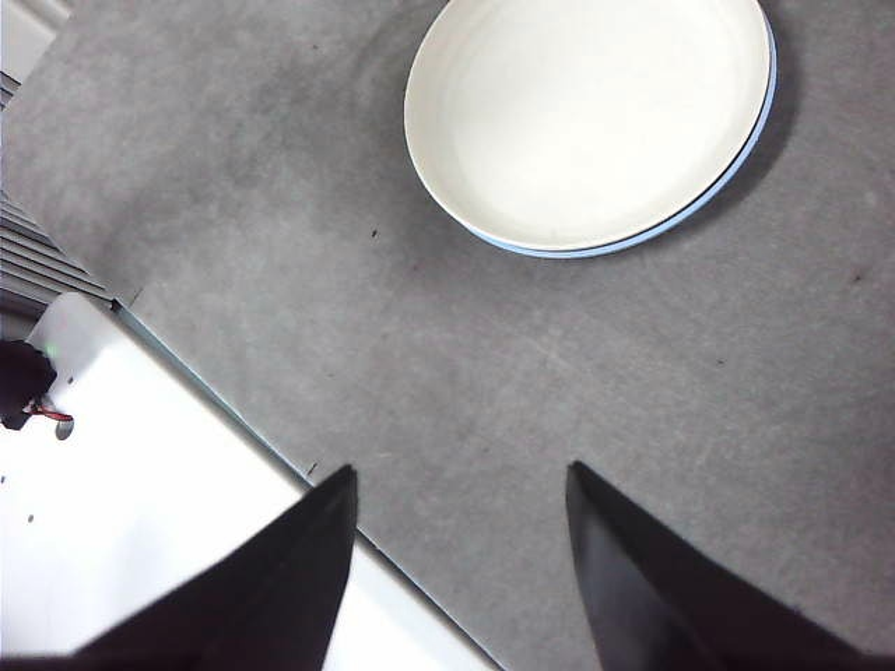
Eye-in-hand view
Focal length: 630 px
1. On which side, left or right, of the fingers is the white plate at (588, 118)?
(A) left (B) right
B
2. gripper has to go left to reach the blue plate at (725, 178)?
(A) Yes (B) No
B
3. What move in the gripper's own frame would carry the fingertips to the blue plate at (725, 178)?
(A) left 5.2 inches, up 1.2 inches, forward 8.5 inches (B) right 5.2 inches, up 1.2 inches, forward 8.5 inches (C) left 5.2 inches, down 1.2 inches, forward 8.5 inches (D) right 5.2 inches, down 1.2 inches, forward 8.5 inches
B
